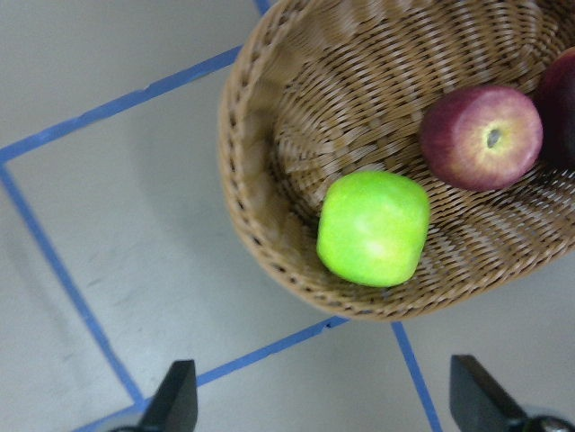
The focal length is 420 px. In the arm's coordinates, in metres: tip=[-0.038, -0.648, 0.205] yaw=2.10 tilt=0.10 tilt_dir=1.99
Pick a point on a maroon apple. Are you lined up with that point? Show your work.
Maroon apple: at (553, 98)
Spot straight below the gripper: (288, 277)
Error right in the image ≈ 0.201 m
Error up in the image ≈ 0.121 m
Image right, in the arm's axes = (cos(yaw), sin(yaw)) = (cos(2.10), sin(2.10)) = (-0.505, 0.863)
Image up, in the arm's axes = (-sin(yaw), cos(yaw)) = (-0.863, -0.505)
Move = error right × image right + error up × image up = 0.201 × (-0.505, 0.863) + 0.121 × (-0.863, -0.505) = (-0.206, 0.112) m
Goal = tip + move = (-0.038, -0.648) + (-0.206, 0.112) = (-0.244, -0.536) m
Distance to move = √((-0.206)² + 0.112²) = 0.234 m
Lined up (within 0.02 m)? 0.234 ≥ 0.02, so no
